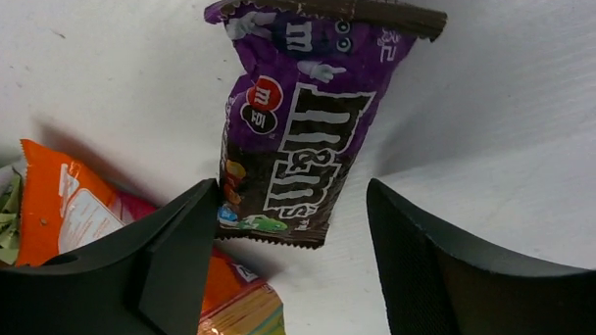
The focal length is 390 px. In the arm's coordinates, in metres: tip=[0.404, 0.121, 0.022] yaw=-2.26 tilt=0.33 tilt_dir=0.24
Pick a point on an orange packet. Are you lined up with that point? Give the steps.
Orange packet: pixel (66, 207)
Where the gripper would land: (290, 180)
Error right in the picture ≈ -0.110 m
Error up in the picture ≈ -0.036 m
Picture right, in the arm's axes = (cos(yaw), sin(yaw)) = (cos(-2.26), sin(-2.26)) = (-0.636, -0.772)
Picture up, in the arm's axes = (-sin(yaw), cos(yaw)) = (0.772, -0.636)
Move = error right * picture right + error up * picture up = -0.110 * (-0.636, -0.772) + (-0.036) * (0.772, -0.636) = (0.042, 0.108) m
Goal = tip + move = (0.404, 0.121) + (0.042, 0.108) = (0.446, 0.229) m
Distance to move = sqrt(0.042^2 + 0.108^2) = 0.116 m
Lined up (within 0.02 m)? 0.116 >= 0.02, so no
